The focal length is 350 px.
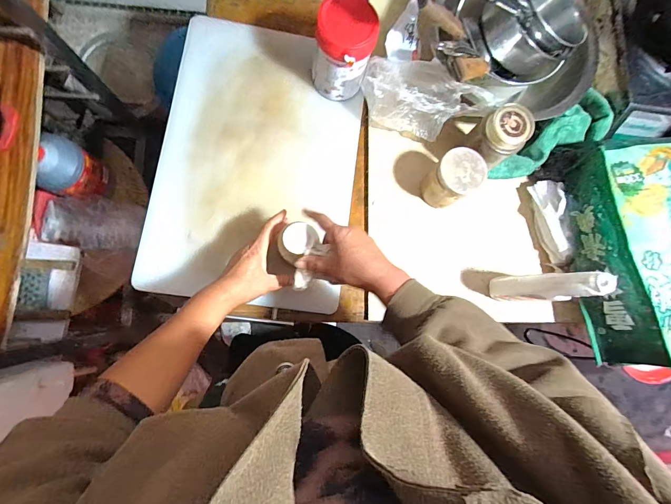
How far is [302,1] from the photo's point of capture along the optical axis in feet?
2.29

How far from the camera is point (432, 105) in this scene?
60.5 centimetres

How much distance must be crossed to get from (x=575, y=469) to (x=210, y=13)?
0.86 meters

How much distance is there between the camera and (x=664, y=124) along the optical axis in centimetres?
68.0

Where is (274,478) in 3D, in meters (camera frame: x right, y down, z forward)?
(-0.033, 0.120, 0.185)

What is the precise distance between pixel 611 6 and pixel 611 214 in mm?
462

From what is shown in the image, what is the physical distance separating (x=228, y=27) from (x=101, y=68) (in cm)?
66.1

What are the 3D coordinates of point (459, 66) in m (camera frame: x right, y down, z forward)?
(0.186, -0.279, 0.524)

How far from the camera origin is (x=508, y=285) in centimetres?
60.6

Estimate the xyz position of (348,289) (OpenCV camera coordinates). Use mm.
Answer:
(24, 69, 650)

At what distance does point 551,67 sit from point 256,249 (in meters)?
0.63

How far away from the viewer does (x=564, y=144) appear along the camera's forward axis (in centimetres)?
67.7

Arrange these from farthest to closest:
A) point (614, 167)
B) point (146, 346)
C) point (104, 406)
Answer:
point (614, 167)
point (146, 346)
point (104, 406)

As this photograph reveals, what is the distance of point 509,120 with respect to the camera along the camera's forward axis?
55.4 centimetres

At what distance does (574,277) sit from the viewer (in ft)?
1.60

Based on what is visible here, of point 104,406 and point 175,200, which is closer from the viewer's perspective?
point 104,406

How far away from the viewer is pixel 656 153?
59.5 cm

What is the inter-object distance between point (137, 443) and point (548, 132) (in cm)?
76.3

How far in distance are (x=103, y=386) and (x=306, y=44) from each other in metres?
0.64

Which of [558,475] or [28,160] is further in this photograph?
[28,160]

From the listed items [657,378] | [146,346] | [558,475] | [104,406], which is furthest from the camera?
[657,378]

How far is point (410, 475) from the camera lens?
20.9cm

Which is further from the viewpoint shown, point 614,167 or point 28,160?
point 28,160
